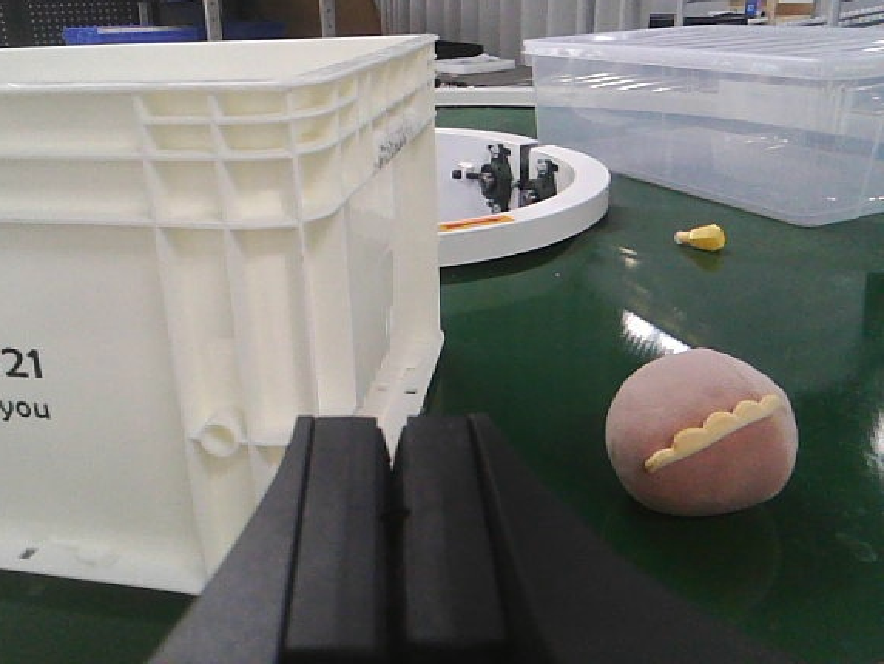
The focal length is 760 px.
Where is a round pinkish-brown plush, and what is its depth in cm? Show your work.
Position in the image: (673, 392)
Opposite edges: (681, 352), (719, 513)
Span in pixels = sqrt((719 - 681)**2 + (513 - 352)**2) = 165 px
Actual span ~ 7.5 cm
Distance from the camera = focal length * actual span / span in pixels = 760 * 7.5 / 165 = 34.5 cm
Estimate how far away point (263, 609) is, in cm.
7.6
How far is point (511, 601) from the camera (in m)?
0.077
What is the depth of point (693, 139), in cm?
91.6
